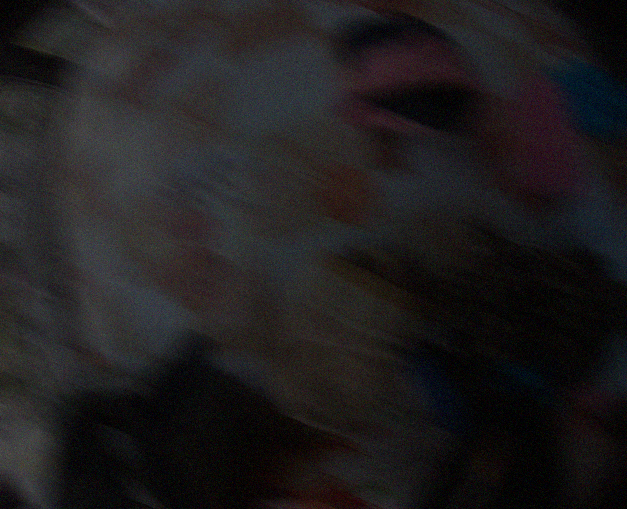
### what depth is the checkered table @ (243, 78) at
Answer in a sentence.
Measured from the camera, the checkered table @ (243, 78) is 104 mm away.

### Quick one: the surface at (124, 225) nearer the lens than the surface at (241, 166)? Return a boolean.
false

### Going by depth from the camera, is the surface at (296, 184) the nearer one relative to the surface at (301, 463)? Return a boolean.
true

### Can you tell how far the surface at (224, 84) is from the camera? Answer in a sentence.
The range from the camera to the surface at (224, 84) is 107 mm.

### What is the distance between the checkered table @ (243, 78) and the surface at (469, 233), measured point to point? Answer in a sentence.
The surface at (469, 233) lies at a distance from the checkered table @ (243, 78) of about 149 mm.

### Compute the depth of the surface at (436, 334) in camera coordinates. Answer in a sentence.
From the lens, the surface at (436, 334) is about 109 mm away.

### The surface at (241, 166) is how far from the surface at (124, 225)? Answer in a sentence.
As the crow flies, the surface at (124, 225) to the surface at (241, 166) is 103 mm.

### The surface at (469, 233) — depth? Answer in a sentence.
As far as I can tell, the surface at (469, 233) is 99 mm from the camera.

